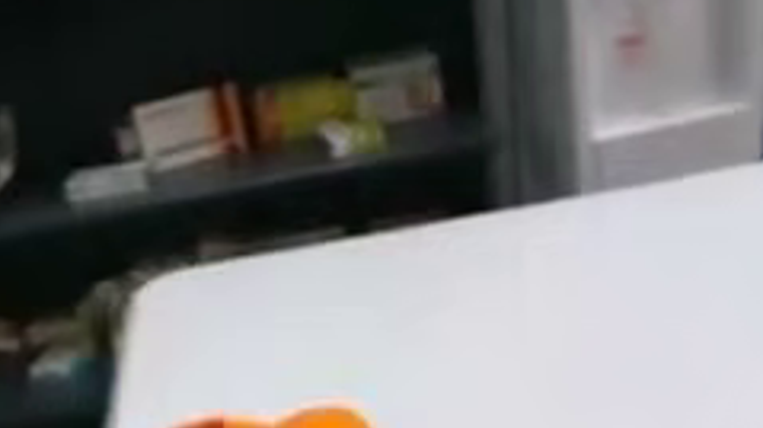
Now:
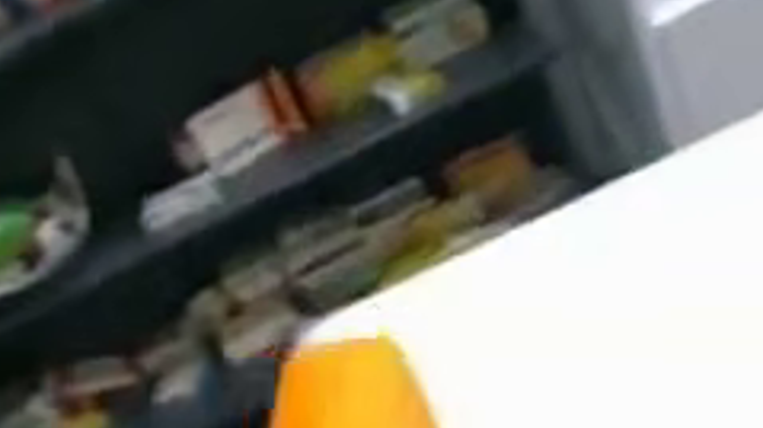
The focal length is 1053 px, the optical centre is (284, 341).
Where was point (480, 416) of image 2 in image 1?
[271, 390]
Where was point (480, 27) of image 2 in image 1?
[436, 99]
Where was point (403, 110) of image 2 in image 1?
[342, 154]
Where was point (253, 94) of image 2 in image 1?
[205, 100]
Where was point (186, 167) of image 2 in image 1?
[121, 151]
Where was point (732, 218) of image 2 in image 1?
[561, 274]
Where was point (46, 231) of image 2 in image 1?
out of view
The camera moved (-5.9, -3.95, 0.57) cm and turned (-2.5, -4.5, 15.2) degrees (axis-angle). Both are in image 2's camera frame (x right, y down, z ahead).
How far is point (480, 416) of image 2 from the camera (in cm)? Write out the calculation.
In image 1: (271, 390)
Lens distortion: small
With the camera's turn undone = (271, 390) rotated by (2.5, 4.5, -15.2) degrees = (360, 335)
Disparity in x = 360 - 480 = -120 px
Pixels from centre = 360 - 284 = 76 px
Depth = (focal length · move right - pixels from centre · move ahead) / disparity = (1053 · (-5.9) - 76 · 0.57) / (-120) = (-6212.7 - 43.32) / (-120) = -6256.02 / (-120) = 52.1 cm
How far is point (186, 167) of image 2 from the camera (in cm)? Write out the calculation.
In image 1: (121, 151)
Lens distortion: small
With the camera's turn undone = (121, 151) rotated by (2.5, 4.5, -15.2) degrees = (153, 145)
Disparity in x = 153 - 186 = -33 px
Pixels from centre = 153 - 284 = -131 px
Depth = (focal length · move right - pixels from centre · move ahead) / disparity = (1053 · (-5.9) - (-131) · 0.57) / (-33) = (-6212.7 - (-74.67)) / (-33) = -6138.03 / (-33) = 186.0 cm
